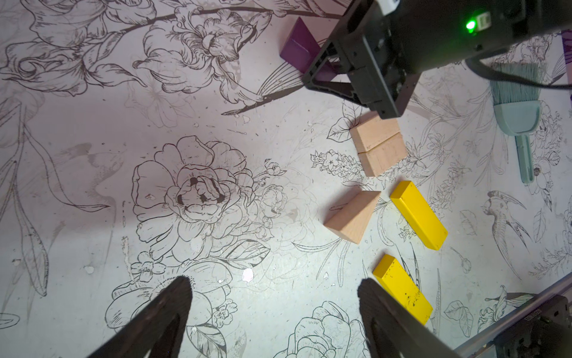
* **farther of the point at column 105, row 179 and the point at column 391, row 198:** The point at column 391, row 198
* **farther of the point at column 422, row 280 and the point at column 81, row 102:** The point at column 422, row 280
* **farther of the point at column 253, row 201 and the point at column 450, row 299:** The point at column 450, row 299
